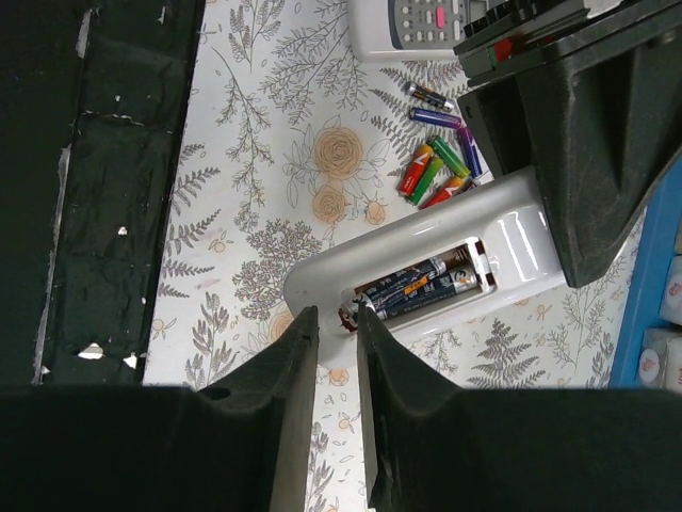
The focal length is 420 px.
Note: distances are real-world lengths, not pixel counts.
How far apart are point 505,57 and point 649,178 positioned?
0.064 m

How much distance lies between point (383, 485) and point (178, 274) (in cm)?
26.7

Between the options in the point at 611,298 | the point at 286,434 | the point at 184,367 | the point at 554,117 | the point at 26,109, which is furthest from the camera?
the point at 611,298

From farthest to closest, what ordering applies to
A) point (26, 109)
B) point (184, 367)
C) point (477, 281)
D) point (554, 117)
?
point (184, 367)
point (26, 109)
point (477, 281)
point (554, 117)

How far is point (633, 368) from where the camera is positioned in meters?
0.442

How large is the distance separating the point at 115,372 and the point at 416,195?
0.878ft

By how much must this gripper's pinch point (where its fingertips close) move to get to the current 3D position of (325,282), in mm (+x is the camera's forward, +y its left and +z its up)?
(10, 5, 11)

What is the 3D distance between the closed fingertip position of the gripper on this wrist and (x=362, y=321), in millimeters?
19

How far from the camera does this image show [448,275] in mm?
162

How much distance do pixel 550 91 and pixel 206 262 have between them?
0.257 meters

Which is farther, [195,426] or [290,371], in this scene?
[290,371]

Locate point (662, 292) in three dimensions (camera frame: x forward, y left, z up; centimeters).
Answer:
(43.7, -33.8, -3.4)

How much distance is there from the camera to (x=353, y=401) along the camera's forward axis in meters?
0.366

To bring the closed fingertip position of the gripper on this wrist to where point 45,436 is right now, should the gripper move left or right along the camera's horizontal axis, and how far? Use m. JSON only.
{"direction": "left", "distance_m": 0.022}

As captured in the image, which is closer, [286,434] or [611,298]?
[286,434]

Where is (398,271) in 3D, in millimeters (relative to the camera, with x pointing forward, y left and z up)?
(158, -21, -4)

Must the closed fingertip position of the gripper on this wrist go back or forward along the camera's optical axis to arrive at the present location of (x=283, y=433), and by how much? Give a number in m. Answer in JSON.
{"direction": "back", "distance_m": 0.074}

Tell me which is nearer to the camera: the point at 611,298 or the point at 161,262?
the point at 161,262

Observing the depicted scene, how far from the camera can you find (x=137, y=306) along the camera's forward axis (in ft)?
1.001

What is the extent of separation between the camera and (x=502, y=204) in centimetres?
15.2

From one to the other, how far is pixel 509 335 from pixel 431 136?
205 mm

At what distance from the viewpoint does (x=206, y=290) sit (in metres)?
0.315

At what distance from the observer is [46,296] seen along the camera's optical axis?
28.4 cm

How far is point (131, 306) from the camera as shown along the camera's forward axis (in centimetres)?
30.3

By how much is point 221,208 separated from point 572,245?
238mm

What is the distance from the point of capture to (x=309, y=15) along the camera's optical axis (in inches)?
11.99

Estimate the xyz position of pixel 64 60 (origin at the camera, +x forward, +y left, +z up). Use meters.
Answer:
(0.267, 0.178, 0.129)
